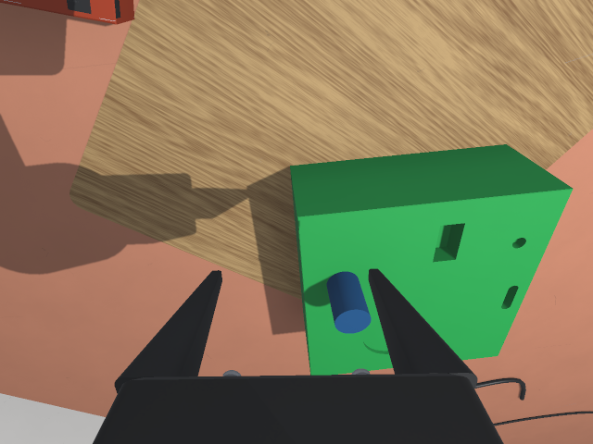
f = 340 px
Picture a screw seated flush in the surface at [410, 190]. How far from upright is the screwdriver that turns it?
90°

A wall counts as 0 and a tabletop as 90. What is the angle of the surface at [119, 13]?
1°

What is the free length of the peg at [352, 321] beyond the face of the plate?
3.5 centimeters

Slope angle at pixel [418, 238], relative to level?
0°

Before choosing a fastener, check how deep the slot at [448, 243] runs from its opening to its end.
1.5 centimeters

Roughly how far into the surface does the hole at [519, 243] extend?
0.6 centimeters

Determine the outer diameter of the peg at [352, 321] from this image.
2.4 centimeters

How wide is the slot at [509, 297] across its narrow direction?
0.8 centimeters

